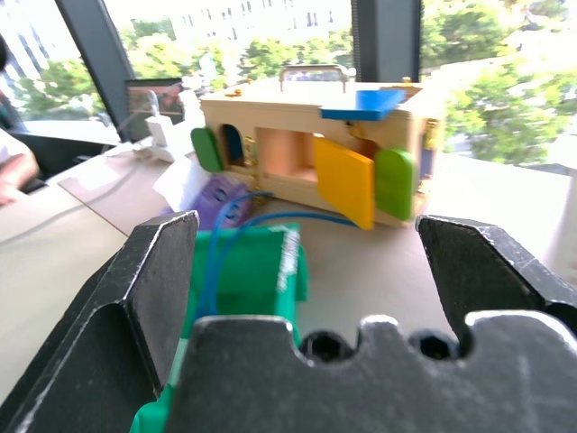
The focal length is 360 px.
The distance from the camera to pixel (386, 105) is 33.0cm.
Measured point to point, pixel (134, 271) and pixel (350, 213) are 33.9cm apart.
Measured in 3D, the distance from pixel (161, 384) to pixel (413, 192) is 35.5cm.
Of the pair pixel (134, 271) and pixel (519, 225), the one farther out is pixel (519, 225).
